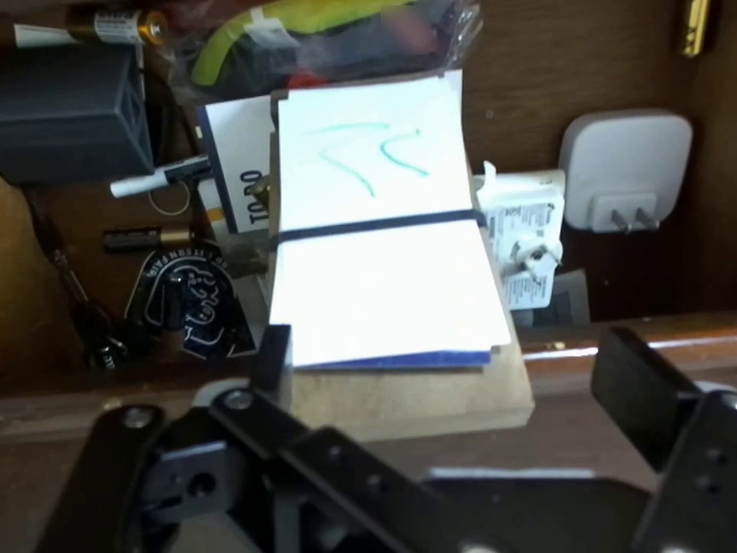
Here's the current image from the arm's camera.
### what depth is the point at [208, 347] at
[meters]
0.341 metres.

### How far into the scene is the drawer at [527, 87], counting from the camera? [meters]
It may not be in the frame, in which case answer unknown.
0.286 metres.

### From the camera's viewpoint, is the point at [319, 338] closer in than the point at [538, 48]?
Yes.

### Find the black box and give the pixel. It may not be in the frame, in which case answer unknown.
[55, 116]

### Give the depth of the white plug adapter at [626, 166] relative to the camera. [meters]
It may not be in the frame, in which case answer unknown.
0.288 metres.

